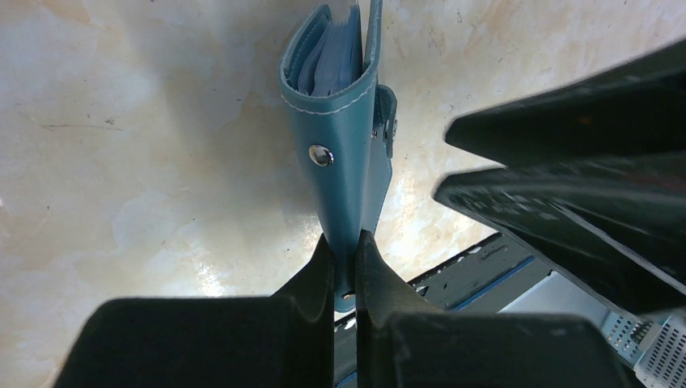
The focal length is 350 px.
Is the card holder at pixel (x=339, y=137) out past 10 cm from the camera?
No.
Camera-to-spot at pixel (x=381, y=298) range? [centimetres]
Approx. 8.0 cm.
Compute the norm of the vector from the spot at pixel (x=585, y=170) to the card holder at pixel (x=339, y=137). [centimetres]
Approx. 6.8 cm.
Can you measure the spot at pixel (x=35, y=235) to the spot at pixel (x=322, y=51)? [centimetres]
Approx. 11.5 cm.
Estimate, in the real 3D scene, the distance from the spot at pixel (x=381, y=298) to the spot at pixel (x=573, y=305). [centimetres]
Approx. 61.1 cm.
